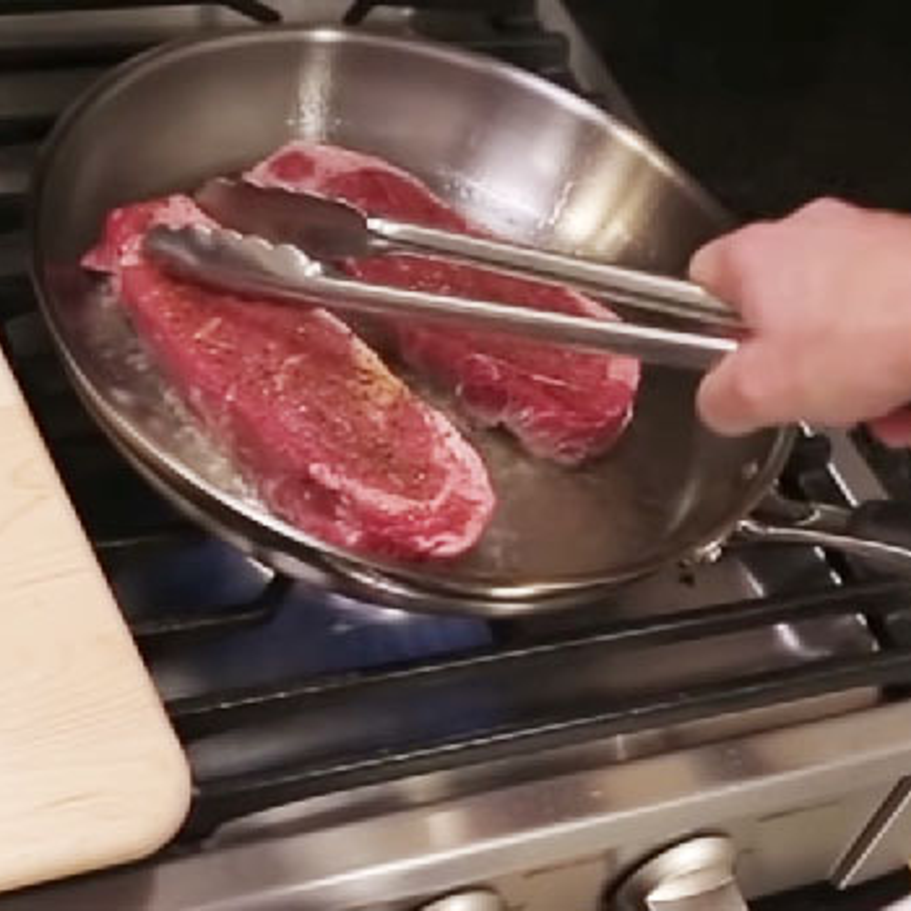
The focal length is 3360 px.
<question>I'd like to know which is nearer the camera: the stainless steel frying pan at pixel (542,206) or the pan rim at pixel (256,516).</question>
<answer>pan rim</answer>
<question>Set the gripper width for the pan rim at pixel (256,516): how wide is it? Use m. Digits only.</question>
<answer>0.26</answer>
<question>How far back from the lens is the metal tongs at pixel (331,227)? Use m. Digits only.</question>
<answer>1.30</answer>
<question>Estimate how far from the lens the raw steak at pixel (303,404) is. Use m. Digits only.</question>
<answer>1.26</answer>
